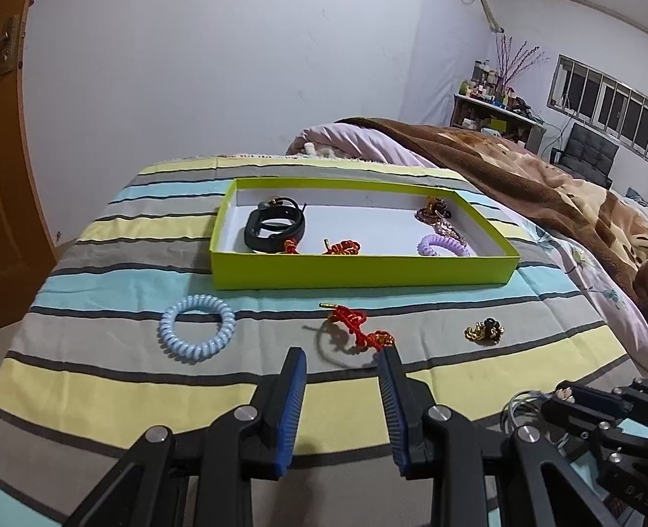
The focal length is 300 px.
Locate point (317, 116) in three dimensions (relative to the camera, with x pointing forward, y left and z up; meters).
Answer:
(1.455, 0.042, 0.772)

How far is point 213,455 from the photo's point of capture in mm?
59

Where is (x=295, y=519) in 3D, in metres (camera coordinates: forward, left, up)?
(0.100, 0.015, -0.116)

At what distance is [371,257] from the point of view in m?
0.22

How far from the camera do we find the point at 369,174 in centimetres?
45.8

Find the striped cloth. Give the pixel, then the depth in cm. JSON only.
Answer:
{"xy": [99, 392], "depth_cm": 13.4}

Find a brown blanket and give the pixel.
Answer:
(590,215)

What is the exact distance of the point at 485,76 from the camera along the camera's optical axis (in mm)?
1996

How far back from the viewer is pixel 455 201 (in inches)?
14.17

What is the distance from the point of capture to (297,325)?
20.3cm

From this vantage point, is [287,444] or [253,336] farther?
[253,336]

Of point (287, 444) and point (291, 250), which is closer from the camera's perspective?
point (287, 444)

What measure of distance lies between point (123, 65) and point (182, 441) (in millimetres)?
1297

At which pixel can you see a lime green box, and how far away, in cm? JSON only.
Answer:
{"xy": [365, 276], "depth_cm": 23.1}

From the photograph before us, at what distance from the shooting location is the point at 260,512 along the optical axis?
10.1cm

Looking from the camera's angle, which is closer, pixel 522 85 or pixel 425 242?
pixel 425 242

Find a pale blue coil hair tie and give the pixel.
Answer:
(197, 328)

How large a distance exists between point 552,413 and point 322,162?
46.2 cm

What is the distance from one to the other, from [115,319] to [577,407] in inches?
12.41

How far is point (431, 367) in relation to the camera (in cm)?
18.2

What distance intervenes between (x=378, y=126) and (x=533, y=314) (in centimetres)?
67.0

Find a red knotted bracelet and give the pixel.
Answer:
[353,327]
